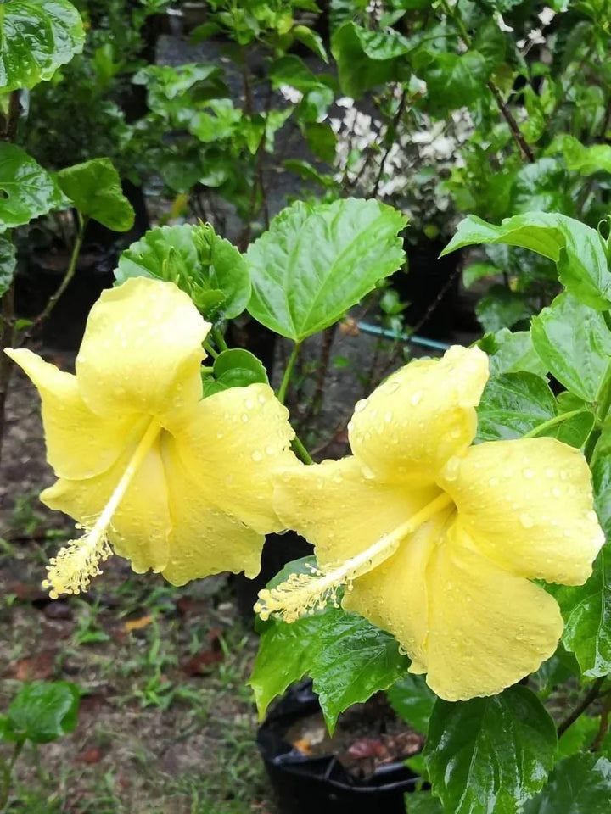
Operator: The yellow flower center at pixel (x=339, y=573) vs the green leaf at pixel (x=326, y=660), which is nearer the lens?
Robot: the yellow flower center
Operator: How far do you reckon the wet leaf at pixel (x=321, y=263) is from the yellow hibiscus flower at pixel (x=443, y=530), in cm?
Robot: about 17.8 centimeters
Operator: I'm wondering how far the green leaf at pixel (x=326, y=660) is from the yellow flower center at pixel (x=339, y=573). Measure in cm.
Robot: about 9.8 centimeters
